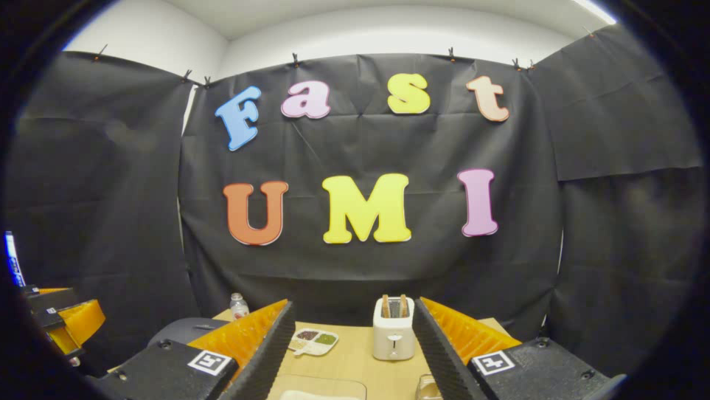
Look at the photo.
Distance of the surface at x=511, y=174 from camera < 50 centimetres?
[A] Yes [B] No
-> [B] No
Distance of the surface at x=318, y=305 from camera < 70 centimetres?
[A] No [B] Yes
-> [A] No
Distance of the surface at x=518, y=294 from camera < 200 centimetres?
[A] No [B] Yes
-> [B] Yes
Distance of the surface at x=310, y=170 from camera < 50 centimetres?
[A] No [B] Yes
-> [A] No
